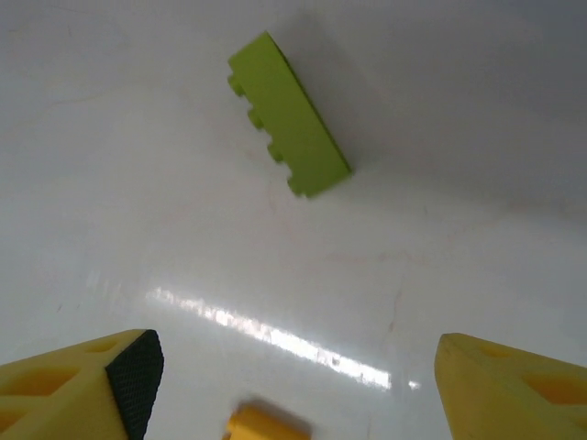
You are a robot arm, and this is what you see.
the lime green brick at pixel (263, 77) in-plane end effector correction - 1.3 cm to the left, 5.9 cm up
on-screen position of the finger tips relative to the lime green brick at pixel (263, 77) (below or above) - below
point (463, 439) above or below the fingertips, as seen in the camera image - below
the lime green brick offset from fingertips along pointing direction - 7.8 cm
